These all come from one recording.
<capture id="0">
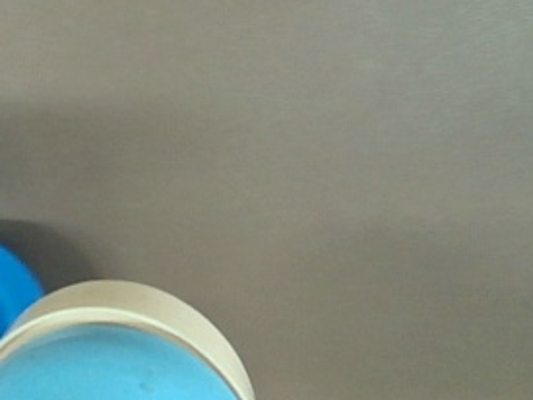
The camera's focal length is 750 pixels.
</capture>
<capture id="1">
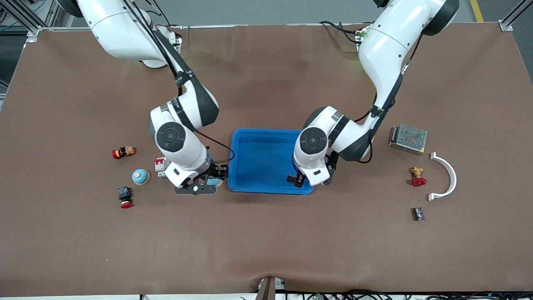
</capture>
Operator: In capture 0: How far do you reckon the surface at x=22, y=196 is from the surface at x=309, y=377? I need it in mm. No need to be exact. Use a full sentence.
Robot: The real-world distance between the surface at x=22, y=196 and the surface at x=309, y=377 is approximately 128 mm.
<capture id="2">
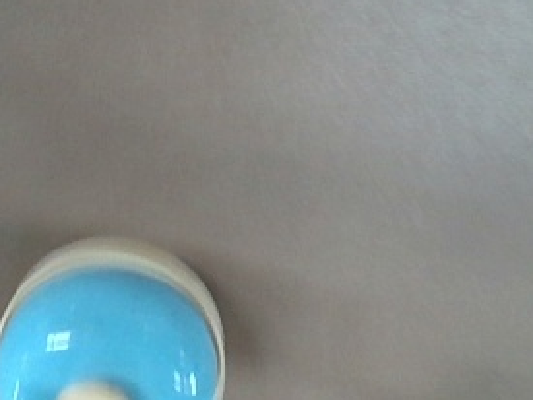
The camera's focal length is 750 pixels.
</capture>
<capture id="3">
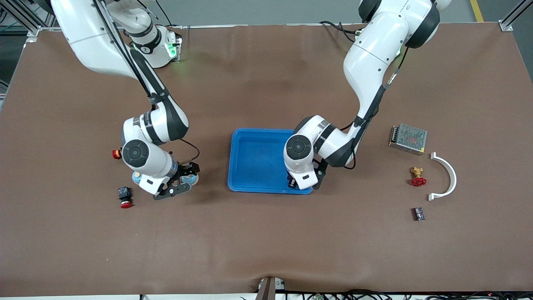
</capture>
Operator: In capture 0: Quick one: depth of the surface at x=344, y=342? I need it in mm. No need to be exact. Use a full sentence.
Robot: From where the picture was taken, the surface at x=344, y=342 is about 291 mm away.
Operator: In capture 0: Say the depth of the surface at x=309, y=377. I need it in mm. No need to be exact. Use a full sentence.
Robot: The range from the camera to the surface at x=309, y=377 is 292 mm.
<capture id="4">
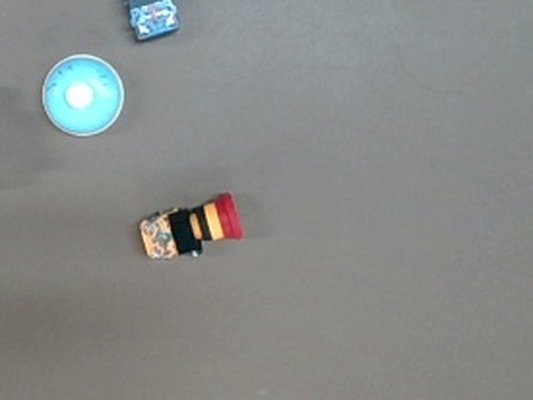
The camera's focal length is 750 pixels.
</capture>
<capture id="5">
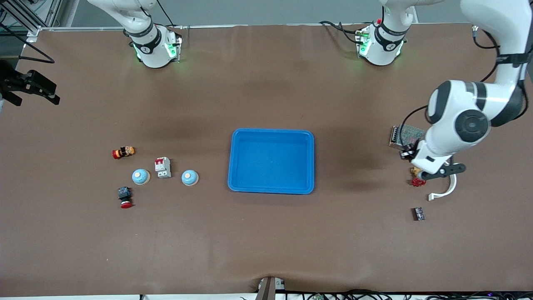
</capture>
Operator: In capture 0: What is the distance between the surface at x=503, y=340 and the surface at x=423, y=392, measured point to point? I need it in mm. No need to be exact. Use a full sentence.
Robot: The surface at x=503, y=340 and the surface at x=423, y=392 sit about 35 mm from each other.
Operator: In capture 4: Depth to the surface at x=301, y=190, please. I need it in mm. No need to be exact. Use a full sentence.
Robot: The z-distance from the camera to the surface at x=301, y=190 is 625 mm.
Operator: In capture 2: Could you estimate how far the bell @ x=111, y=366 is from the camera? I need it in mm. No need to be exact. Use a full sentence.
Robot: The bell @ x=111, y=366 has a depth from the camera of 170 mm.
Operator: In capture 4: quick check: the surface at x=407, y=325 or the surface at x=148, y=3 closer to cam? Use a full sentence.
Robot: Checking the surface at x=407, y=325 against the surface at x=148, y=3, the one with less depth is the surface at x=148, y=3.
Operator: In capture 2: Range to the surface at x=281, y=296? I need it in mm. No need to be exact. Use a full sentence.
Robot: The surface at x=281, y=296 appears at a camera distance of 216 mm.
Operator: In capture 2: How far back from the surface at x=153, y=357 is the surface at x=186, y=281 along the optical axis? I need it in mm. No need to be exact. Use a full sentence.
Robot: The range offset of the surface at x=186, y=281 beyond the surface at x=153, y=357 is 35 mm.
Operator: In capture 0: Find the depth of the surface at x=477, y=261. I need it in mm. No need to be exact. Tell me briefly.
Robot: The surface at x=477, y=261 sits 290 mm from the camera.
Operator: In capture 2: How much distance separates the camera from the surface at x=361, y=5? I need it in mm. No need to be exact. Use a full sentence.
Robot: The camera sees the surface at x=361, y=5 at a depth of 199 mm.
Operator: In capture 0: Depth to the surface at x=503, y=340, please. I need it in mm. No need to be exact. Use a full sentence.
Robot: The distance between the lens and the surface at x=503, y=340 is 294 mm.
